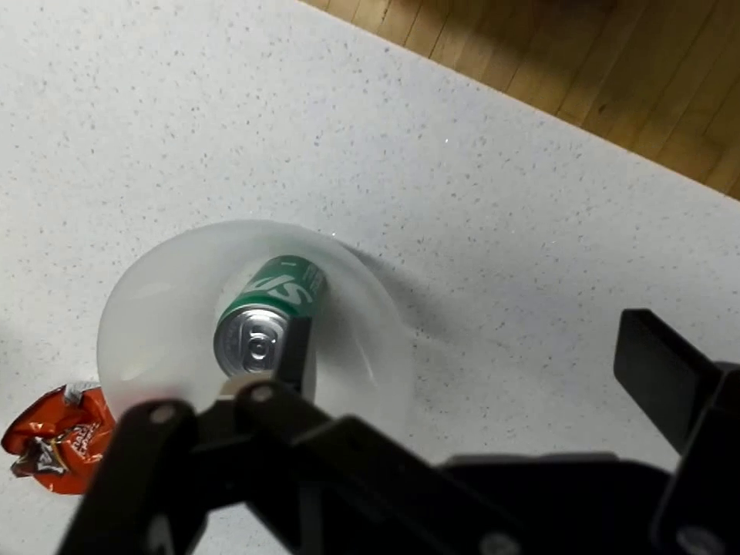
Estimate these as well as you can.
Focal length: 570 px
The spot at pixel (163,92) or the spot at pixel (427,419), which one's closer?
The spot at pixel (163,92)
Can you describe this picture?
A black gripper reaches over a speckled white counter where a green and silver can lies in a translucent white bowl, with a crumpled red-orange wrapper beside it and a wooden floor in the corner.
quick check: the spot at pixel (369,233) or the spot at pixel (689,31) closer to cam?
The spot at pixel (369,233)
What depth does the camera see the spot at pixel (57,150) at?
Around 0.405 meters
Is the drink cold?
I can't tell from the photo how cold it is.
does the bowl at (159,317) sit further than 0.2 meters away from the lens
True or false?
True
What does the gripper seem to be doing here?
It seems to be putting a green can into a bowl or taking it out.
